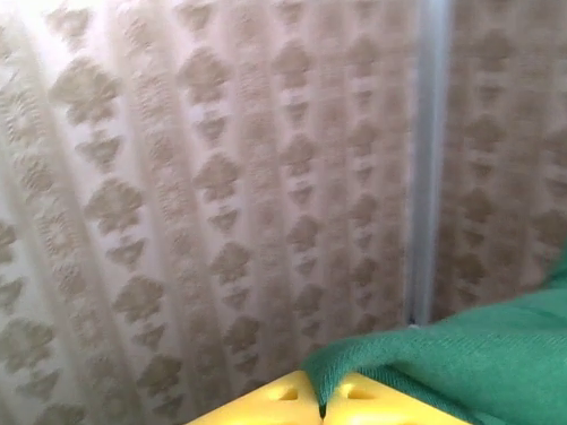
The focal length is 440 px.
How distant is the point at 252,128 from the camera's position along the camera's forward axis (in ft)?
2.08

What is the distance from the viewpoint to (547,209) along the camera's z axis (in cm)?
67.9

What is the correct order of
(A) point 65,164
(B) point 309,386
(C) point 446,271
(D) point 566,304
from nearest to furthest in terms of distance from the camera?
(B) point 309,386, (D) point 566,304, (A) point 65,164, (C) point 446,271

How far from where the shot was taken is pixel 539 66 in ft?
2.06

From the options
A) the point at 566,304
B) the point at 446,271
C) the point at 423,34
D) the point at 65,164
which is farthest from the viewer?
the point at 446,271

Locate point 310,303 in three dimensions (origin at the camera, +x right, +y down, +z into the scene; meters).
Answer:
(0.050, 0.167, 0.801)

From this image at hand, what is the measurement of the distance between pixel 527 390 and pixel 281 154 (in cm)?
59.3

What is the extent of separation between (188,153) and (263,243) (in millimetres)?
192

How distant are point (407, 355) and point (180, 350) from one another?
2.052 feet

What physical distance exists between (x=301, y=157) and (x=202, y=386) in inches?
15.69

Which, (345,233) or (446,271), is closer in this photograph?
(345,233)

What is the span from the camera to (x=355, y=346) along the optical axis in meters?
0.09

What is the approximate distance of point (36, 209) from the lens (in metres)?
0.51

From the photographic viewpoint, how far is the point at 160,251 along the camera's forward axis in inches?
23.83

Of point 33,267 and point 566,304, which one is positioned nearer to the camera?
point 566,304

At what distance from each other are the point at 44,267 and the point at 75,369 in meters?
0.15

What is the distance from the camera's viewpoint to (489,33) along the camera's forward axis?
0.68m

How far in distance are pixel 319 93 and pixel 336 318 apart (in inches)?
16.99

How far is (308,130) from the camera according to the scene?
0.69m

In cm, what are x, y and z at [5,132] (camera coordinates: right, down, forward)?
(-28.4, -8.1, 47.2)

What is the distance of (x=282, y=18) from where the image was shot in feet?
1.99

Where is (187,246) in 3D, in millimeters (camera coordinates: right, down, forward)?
(-134, 49, 626)

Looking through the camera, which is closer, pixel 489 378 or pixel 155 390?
pixel 489 378
